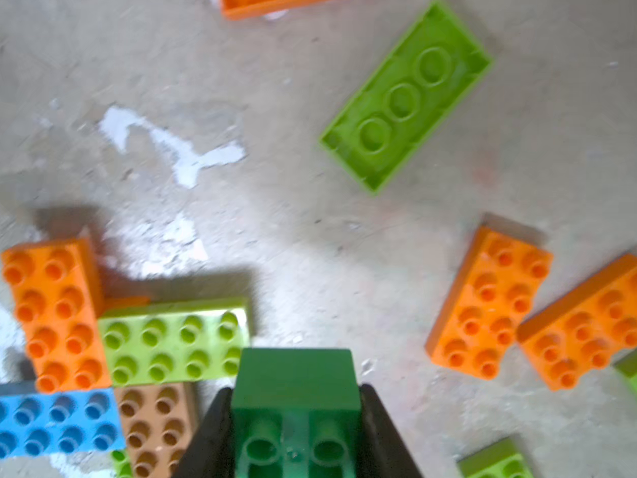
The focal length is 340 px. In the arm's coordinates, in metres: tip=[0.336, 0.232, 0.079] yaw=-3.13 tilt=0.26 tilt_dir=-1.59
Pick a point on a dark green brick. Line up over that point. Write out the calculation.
Dark green brick: at (293, 415)
Where the gripper would land: (292, 406)
Error right in the image: about 0.000 m
Error up in the image: about 0.007 m (measured in the arm's xy plane; from this camera angle, the point appears below the landing spot)
Image right, in the arm's axes = (cos(yaw), sin(yaw)) = (cos(-3.13), sin(-3.13)) = (-1.000, -0.012)
Image up, in the arm's axes = (-sin(yaw), cos(yaw)) = (0.012, -1.000)
Move = error right * image right + error up * image up = 0.000 * (-1.000, -0.012) + 0.007 * (0.012, -1.000) = (0.000, -0.007) m
Target = tip + move = (0.336, 0.232) + (0.000, -0.007) = (0.336, 0.225) m
Distance to move = sqrt(0.000^2 + (-0.007)^2) = 0.007 m
Already lined up (within 0.02 m)? 0.007 < 0.02, so yes
